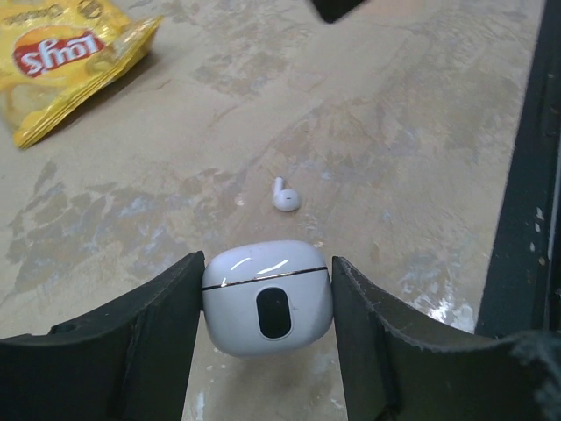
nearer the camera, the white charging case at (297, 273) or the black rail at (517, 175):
white charging case
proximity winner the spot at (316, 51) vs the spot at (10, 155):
spot at (10, 155)
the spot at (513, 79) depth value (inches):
12
